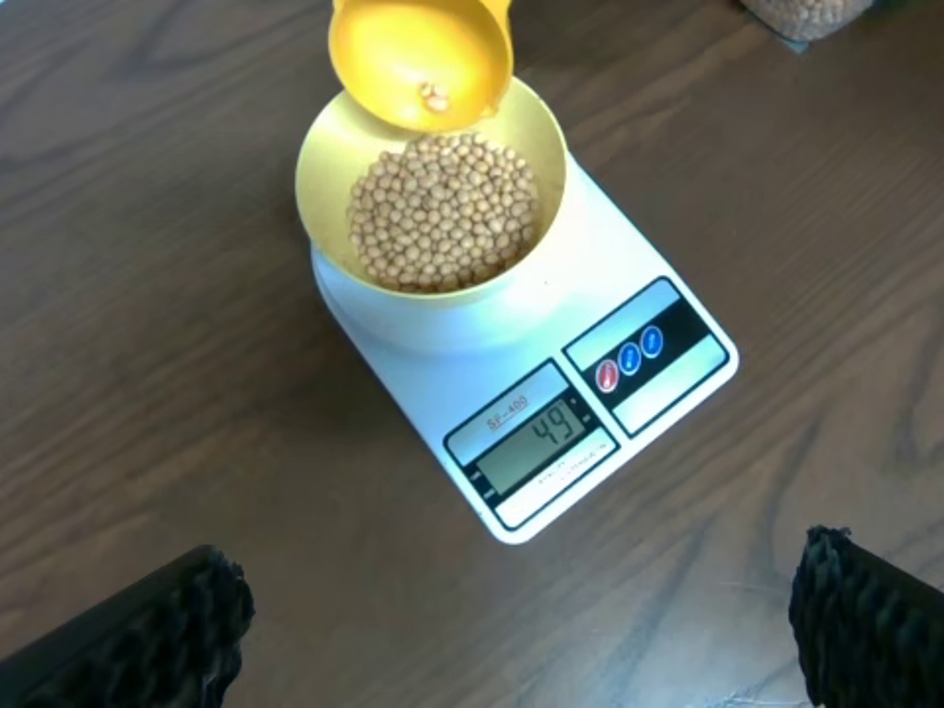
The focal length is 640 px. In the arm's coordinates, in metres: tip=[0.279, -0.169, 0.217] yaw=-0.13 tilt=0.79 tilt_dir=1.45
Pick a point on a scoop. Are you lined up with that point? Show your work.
Scoop: pixel (421, 61)
Going straight down, the gripper lands at: (521, 577)
Gap right in the picture ≈ -0.040 m
Gap up in the picture ≈ 0.190 m
Picture right, in the arm's axes = (cos(yaw), sin(yaw)) = (cos(-0.13), sin(-0.13)) = (0.992, -0.130)
Picture up, in the arm's axes = (-sin(yaw), cos(yaw)) = (0.130, 0.992)
Move = gap right × picture right + gap up × picture up = -0.040 × (0.992, -0.130) + 0.190 × (0.130, 0.992) = (-0.015, 0.194) m
Target = tip + move = (0.279, -0.169) + (-0.015, 0.194) = (0.264, 0.025) m
Length of the move = √((-0.015)² + 0.194²) = 0.195 m
Lined up (within 0.02 m)? 0.195 ≥ 0.02, so no
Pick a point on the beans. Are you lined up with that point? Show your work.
Beans: pixel (441, 205)
Going straight down, the gripper lands at: (521, 577)
Gap right in the picture ≈ -0.039 m
Gap up in the picture ≈ 0.169 m
Picture right, in the arm's axes = (cos(yaw), sin(yaw)) = (cos(-0.13), sin(-0.13)) = (0.992, -0.130)
Picture up, in the arm's axes = (-sin(yaw), cos(yaw)) = (0.130, 0.992)
Move = gap right × picture right + gap up × picture up = -0.039 × (0.992, -0.130) + 0.169 × (0.130, 0.992) = (-0.017, 0.173) m
Target = tip + move = (0.279, -0.169) + (-0.017, 0.173) = (0.262, 0.004) m
Length of the move = √((-0.017)² + 0.173²) = 0.174 m
Lined up (within 0.02 m)? 0.174 ≥ 0.02, so no
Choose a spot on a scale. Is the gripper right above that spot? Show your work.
Scale: pixel (579, 301)
Going straight down, the gripper lands at: (521, 577)
Gap right in the picture ≈ 0.028 m
Gap up in the picture ≈ 0.132 m
Picture right, in the arm's axes = (cos(yaw), sin(yaw)) = (cos(-0.13), sin(-0.13)) = (0.992, -0.130)
Picture up, in the arm's axes = (-sin(yaw), cos(yaw)) = (0.130, 0.992)
Move = gap right × picture right + gap up × picture up = 0.028 × (0.992, -0.130) + 0.132 × (0.130, 0.992) = (0.045, 0.127) m
Target = tip + move = (0.279, -0.169) + (0.045, 0.127) = (0.324, -0.042) m
Length of the move = √(0.045² + 0.127²) = 0.135 m
Lined up (within 0.02 m)? 0.135 ≥ 0.02, so no
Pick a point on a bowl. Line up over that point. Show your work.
Bowl: pixel (313, 181)
Going straight down, the gripper lands at: (521, 577)
Gap right in the picture ≈ -0.093 m
Gap up in the picture ≈ 0.166 m
Picture right, in the arm's axes = (cos(yaw), sin(yaw)) = (cos(-0.13), sin(-0.13)) = (0.992, -0.130)
Picture up, in the arm's axes = (-sin(yaw), cos(yaw)) = (0.130, 0.992)
Move = gap right × picture right + gap up × picture up = -0.093 × (0.992, -0.130) + 0.166 × (0.130, 0.992) = (-0.071, 0.177) m
Target = tip + move = (0.279, -0.169) + (-0.071, 0.177) = (0.208, 0.008) m
Length of the move = √((-0.071)² + 0.177²) = 0.191 m
Lined up before the move (within 0.02 m)? 0.191 ≥ 0.02, so no
